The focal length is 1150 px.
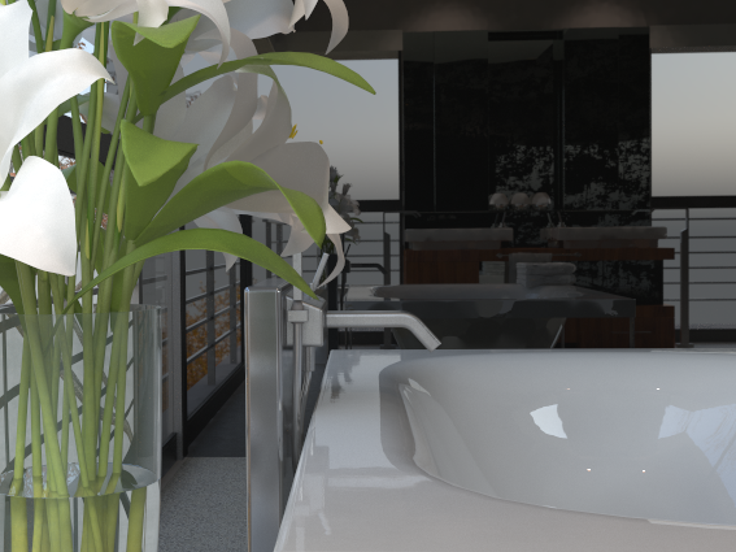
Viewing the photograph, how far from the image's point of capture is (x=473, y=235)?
13.7 ft

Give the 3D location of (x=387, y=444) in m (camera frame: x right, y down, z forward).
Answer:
(0.03, 0.24, 1.61)

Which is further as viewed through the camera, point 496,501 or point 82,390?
point 496,501

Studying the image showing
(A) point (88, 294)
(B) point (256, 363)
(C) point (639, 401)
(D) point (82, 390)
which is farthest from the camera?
(C) point (639, 401)

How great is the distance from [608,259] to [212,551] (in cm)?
193

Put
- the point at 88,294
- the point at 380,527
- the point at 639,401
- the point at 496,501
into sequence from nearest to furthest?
the point at 88,294, the point at 380,527, the point at 496,501, the point at 639,401

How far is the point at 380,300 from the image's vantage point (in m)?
4.17

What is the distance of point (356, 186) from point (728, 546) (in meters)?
3.14

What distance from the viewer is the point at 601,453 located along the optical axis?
2.78 m

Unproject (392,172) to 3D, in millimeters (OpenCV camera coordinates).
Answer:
(87, -373, 4154)

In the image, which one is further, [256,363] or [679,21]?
[679,21]

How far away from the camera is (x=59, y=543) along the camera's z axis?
814 millimetres

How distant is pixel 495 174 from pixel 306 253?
0.73 metres

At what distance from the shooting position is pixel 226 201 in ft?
2.81

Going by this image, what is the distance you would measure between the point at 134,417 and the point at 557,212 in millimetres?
3442

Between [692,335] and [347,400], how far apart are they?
2.43m

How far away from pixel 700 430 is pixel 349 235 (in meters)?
1.71

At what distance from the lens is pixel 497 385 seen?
9.10 ft

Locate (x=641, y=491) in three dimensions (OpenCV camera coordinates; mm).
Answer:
(636, 502, 2738)

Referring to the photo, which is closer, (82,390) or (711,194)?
(82,390)

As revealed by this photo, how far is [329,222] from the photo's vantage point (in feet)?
2.69

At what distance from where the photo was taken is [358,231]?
4157mm

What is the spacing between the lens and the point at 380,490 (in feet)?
4.34
